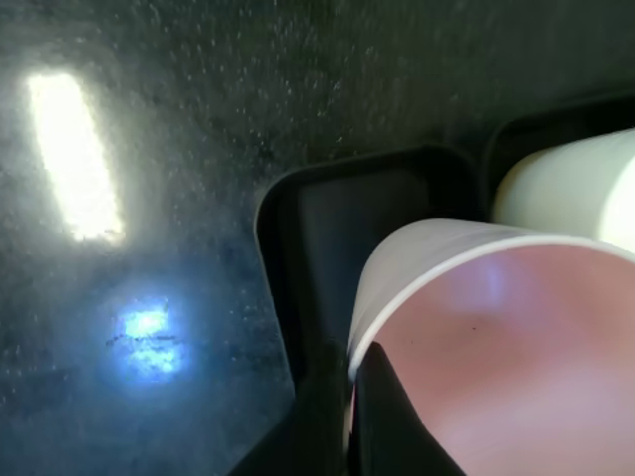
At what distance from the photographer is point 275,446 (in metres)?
0.064

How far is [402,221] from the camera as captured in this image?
0.675 feet

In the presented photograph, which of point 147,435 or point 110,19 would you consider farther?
point 147,435

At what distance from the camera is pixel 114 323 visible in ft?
0.624

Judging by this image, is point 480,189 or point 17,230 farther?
point 480,189

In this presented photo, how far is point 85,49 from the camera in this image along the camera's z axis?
0.569 ft

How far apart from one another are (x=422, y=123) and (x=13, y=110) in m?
0.173

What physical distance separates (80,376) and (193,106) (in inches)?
5.06

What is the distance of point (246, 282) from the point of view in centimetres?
19.8

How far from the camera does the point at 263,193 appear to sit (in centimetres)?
19.3

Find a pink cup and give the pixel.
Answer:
[536,357]

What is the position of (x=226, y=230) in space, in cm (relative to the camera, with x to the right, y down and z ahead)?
(-4.0, -0.3, 19.3)

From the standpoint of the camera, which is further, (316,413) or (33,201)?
(33,201)

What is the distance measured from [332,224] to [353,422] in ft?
0.446

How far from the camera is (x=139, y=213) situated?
186 mm

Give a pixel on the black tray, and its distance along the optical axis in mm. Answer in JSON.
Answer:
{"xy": [338, 226], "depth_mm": 200}

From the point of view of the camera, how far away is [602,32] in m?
0.211

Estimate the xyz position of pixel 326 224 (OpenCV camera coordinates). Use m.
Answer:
(0.004, -0.006, 0.199)

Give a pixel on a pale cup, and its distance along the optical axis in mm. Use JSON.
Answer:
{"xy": [630, 198], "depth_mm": 138}

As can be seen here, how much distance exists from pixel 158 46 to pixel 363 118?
0.302 feet
